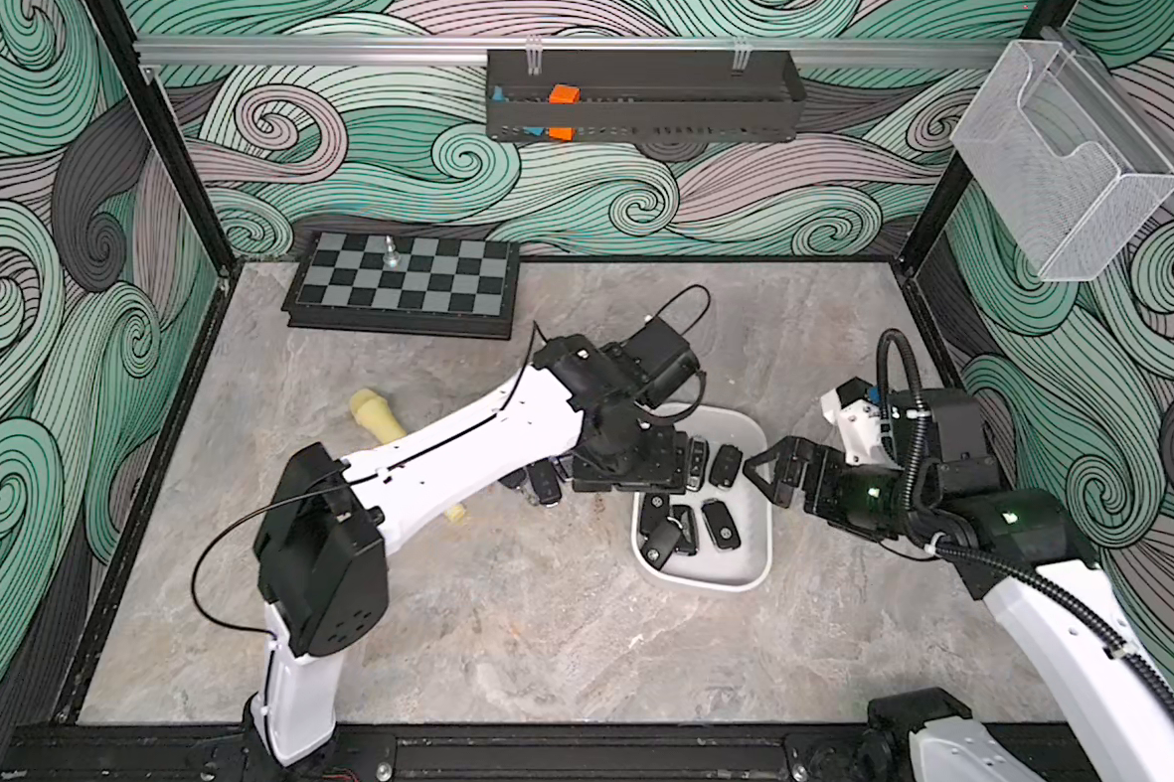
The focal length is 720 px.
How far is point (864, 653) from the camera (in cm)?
83.1
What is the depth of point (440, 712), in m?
0.791
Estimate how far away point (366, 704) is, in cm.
79.7
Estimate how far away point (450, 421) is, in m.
0.529
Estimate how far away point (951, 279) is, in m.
1.178
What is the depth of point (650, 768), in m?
0.767
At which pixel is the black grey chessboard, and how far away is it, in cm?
(397, 284), 115.4 cm
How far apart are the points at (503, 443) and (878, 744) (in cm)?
46.9
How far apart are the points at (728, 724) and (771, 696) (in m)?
0.058
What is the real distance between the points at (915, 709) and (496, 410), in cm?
49.0
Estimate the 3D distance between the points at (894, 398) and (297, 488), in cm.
47.4
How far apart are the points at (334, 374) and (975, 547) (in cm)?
84.5
